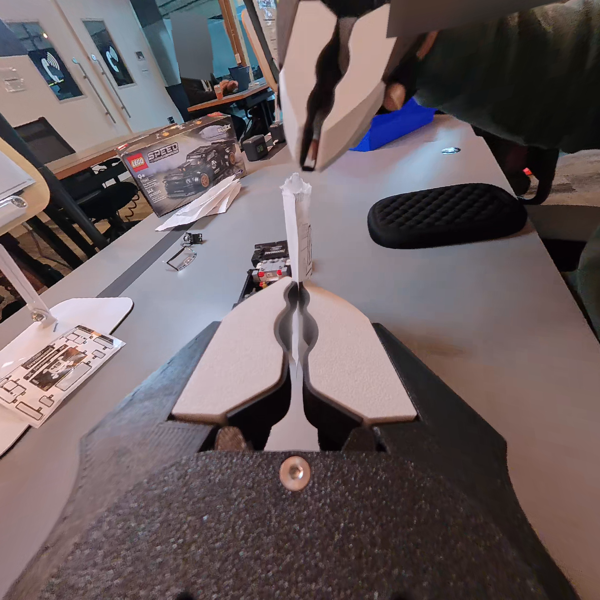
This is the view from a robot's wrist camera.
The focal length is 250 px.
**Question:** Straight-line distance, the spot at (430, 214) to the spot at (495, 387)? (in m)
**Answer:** About 0.233 m, straight-line.

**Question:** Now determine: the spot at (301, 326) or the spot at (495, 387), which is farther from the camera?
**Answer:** The spot at (495, 387) is farther.

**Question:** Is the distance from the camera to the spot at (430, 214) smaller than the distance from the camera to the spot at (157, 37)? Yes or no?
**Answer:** yes

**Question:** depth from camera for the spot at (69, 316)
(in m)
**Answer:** Maybe 0.378 m.

